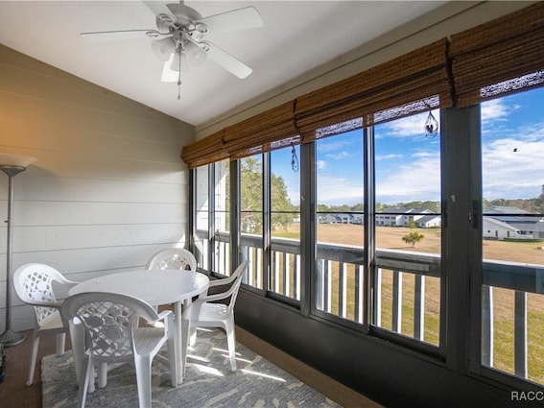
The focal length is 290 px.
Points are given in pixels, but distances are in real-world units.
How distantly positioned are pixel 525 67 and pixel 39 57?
4.19 metres

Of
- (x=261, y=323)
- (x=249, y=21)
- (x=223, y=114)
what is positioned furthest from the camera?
(x=223, y=114)

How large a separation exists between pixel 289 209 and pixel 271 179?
424 mm

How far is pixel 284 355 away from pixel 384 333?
1.00 metres

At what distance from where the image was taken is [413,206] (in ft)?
6.05

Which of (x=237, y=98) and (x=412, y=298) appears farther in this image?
(x=237, y=98)

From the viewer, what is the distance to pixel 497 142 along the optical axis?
1.49 m

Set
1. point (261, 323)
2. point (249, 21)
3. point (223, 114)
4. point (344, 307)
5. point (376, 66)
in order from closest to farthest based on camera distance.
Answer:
1. point (249, 21)
2. point (376, 66)
3. point (344, 307)
4. point (261, 323)
5. point (223, 114)

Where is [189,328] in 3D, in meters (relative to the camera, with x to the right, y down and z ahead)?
(-0.66, 1.00, 2.30)

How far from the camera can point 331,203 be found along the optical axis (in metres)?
2.34

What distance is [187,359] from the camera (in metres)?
2.47

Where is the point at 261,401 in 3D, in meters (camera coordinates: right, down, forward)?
(-0.07, 1.33, 1.92)

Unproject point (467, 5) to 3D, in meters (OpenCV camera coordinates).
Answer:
(1.03, -1.04, 1.48)

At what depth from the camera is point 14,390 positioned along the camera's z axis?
2092 millimetres

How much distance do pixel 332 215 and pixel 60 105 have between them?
3.32 meters

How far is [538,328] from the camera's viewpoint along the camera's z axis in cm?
145

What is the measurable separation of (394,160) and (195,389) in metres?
2.16

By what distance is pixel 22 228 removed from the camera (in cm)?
310

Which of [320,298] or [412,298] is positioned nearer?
[412,298]

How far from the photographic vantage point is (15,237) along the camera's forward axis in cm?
306

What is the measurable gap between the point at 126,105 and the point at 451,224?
12.7 feet

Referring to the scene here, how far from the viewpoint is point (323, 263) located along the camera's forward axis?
251 centimetres

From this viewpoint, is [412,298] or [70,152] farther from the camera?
[70,152]
